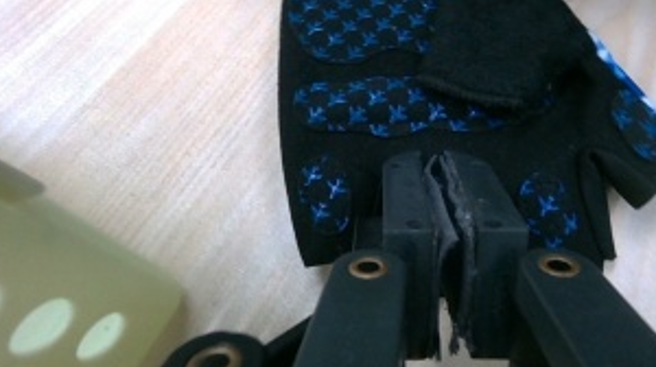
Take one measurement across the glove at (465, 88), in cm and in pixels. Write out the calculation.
Physical span ≈ 8.8 cm
Edge pixels: (280, 90), (637, 87)
Span in pixels = √((637 − 280)² + (90 − 87)²) = 357 px
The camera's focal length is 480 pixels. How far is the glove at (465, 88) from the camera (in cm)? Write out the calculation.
Depth = focal length × physical span / span in pixels = 480 × 8.8 / 357 = 11.8 cm
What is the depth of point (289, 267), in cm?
11.4
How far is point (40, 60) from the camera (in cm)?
15.1
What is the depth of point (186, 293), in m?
0.112
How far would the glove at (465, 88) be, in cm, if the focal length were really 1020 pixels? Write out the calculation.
Depth = focal length × physical span / span in pixels = 1020 × 8.8 / 357 = 25.1 cm
